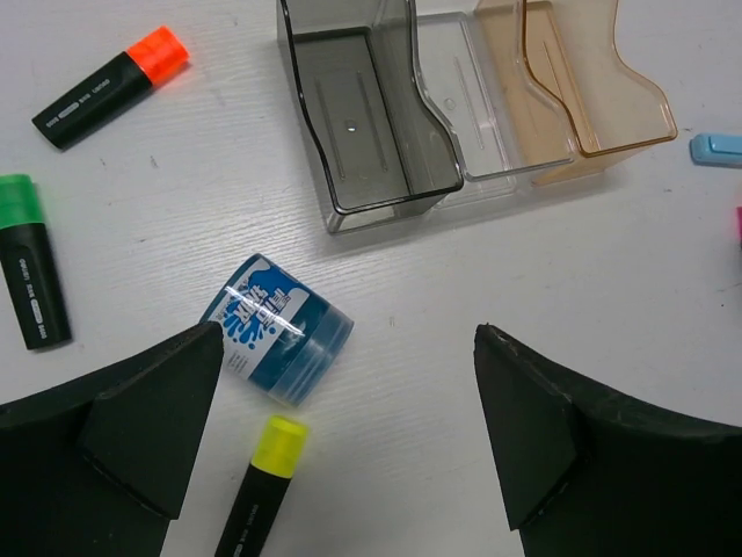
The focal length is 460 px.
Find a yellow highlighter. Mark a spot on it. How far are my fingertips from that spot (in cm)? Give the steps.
Where the fingertips would meet: at (345, 334), depth ≈ 14.9 cm
Yellow highlighter: at (269, 475), depth ≈ 27.3 cm
Ahead = object depth - fingertip depth = 27.3 - 14.9 = 12.4 cm
Right of the fingertips ≈ -5.1 cm
Down from the fingertips ≈ 9.9 cm
Total distance = √(ahead² + right² + down²) = √(12.4² + (-5.1)² + 9.9²) = 16.7 cm
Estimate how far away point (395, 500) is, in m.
0.301
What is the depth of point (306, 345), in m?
0.243
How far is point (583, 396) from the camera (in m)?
0.086
